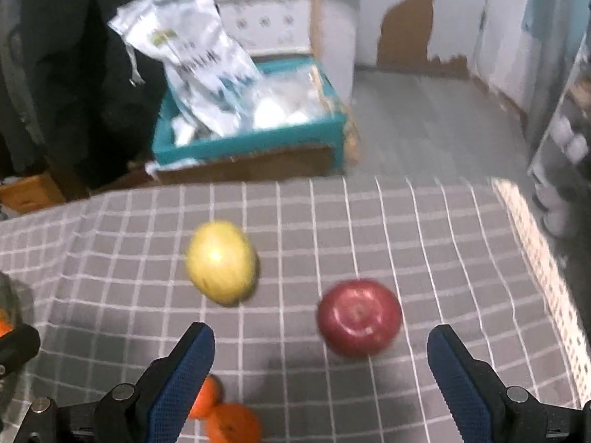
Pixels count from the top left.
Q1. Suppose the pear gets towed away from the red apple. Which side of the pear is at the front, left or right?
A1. left

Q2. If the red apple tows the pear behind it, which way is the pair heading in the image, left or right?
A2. right

